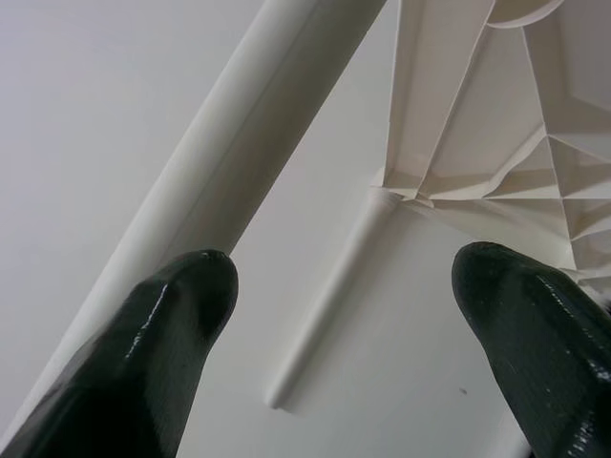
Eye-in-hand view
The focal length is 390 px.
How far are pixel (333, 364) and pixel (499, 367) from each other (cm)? Best guess: 55.1 cm.
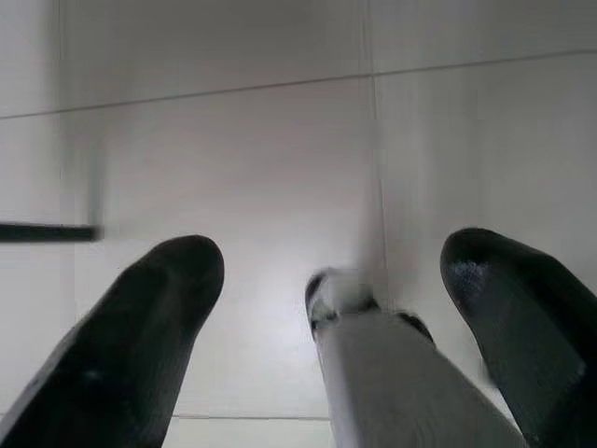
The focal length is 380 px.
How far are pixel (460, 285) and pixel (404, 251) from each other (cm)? Best guess: 52.1 cm.
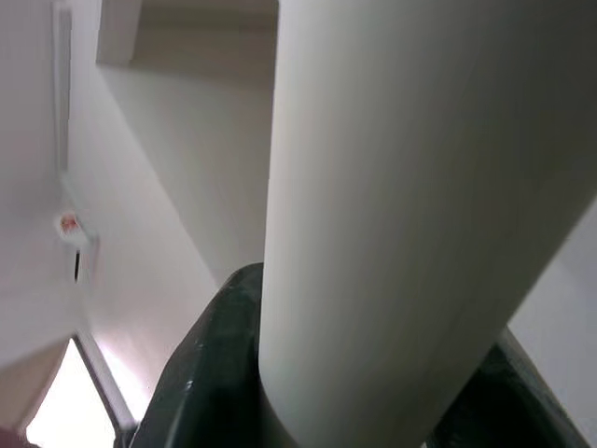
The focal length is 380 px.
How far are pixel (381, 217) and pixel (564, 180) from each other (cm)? Best guess: 2.2 cm.
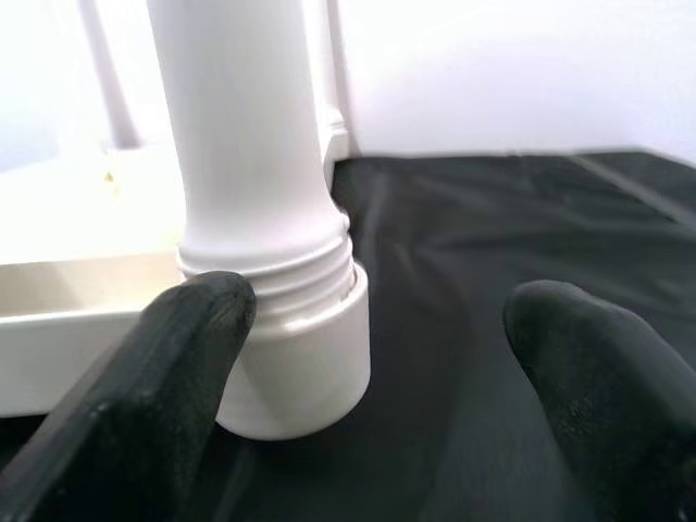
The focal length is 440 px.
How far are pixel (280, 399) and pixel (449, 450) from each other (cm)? Best guess: 5.6 cm.
